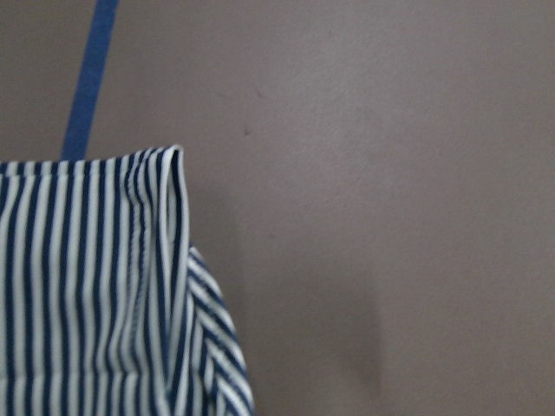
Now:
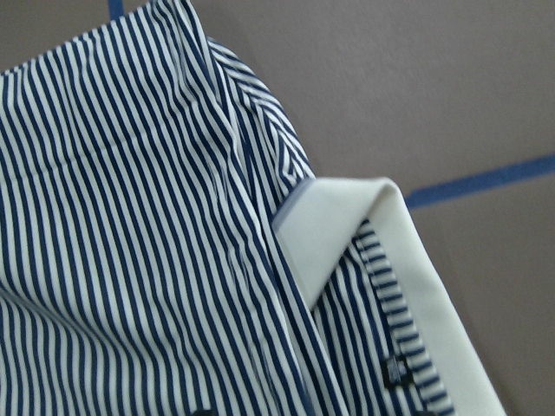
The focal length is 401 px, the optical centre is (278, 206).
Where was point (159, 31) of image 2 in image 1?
[124, 221]
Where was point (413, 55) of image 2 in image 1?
[426, 377]
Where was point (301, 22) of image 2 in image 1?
[313, 274]
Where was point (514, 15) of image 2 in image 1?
[542, 366]
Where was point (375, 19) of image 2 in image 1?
[400, 308]
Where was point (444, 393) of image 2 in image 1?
out of view
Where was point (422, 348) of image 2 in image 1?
out of view
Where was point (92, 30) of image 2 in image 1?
[27, 169]
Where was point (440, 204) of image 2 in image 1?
out of view
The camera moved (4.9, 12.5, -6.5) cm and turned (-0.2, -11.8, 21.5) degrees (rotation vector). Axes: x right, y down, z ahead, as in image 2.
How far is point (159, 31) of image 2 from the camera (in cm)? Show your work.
Match in image 1: (124, 221)
Lens distortion: small
Without the rotation = (124, 221) rotated by (0.2, 11.8, -21.5) degrees = (226, 257)
Shift in y = 257 - 31 = 226 px
Pixels from centre = 257 - 206 = 51 px
Depth = (focal length × move down - pixels from centre × move ahead) / shift = (401 × 12.5 - 51 × (-6.5)) / 226 = (5012.5 - (-331.5)) / 226 = 5344 / 226 = 23.6 cm
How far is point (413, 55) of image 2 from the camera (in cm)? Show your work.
Match in image 1: (426, 377)
Lens distortion: small
Without the rotation = (426, 377) rotated by (0.2, 11.8, -21.5) degrees = (589, 306)
Shift in y = 306 - 55 = 251 px
Pixels from centre = 306 - 206 = 100 px
Depth = (focal length × move down - pixels from centre × move ahead) / shift = (401 × 12.5 - 100 × (-6.5)) / 251 = (5012.5 - (-650)) / 251 = 5662.5 / 251 = 22.6 cm
